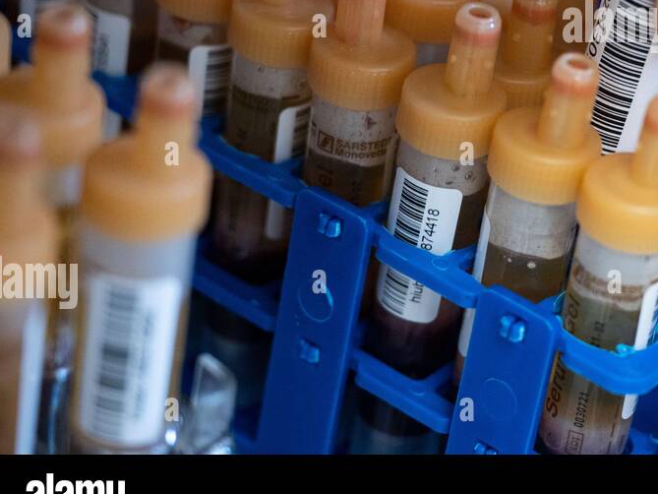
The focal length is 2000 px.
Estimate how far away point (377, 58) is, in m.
0.32
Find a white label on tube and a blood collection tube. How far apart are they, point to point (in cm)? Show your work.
White label on tube: at (635, 35), depth ≈ 31.4 cm
Blood collection tube: at (139, 270), depth ≈ 26.6 cm
Gap across the image ≈ 7.4 cm
Depth gap = 31.4 - 26.6 = 4.8 cm
Total distance = √(gap across the image² + depth gap²) = √(7.4² + 4.8²) = 8.8 cm
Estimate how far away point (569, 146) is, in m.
0.30
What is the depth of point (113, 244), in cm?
26.5
